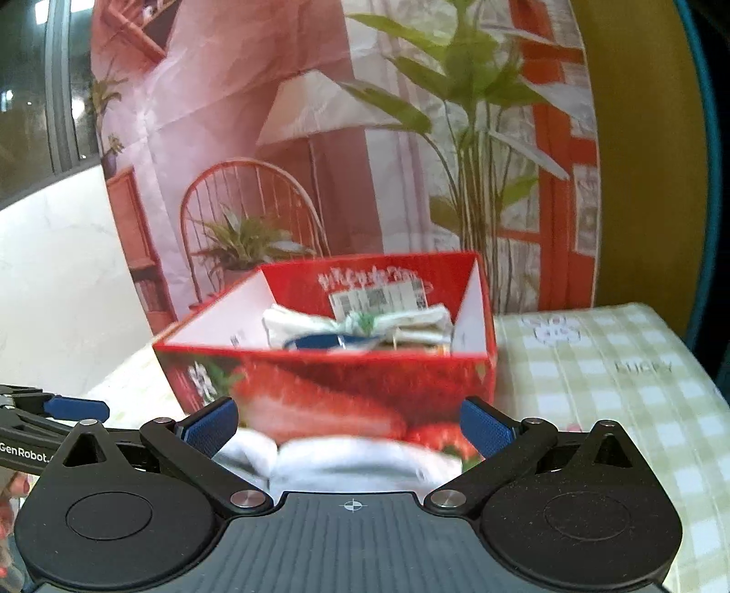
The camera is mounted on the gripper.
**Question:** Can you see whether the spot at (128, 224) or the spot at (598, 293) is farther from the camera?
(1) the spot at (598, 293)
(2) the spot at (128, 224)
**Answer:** (2)

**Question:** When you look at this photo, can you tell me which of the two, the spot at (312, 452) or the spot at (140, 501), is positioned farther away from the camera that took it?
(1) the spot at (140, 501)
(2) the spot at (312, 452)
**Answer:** (2)

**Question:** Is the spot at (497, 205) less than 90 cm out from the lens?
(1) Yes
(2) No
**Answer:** (1)

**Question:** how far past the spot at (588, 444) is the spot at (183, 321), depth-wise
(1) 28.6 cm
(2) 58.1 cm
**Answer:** (1)

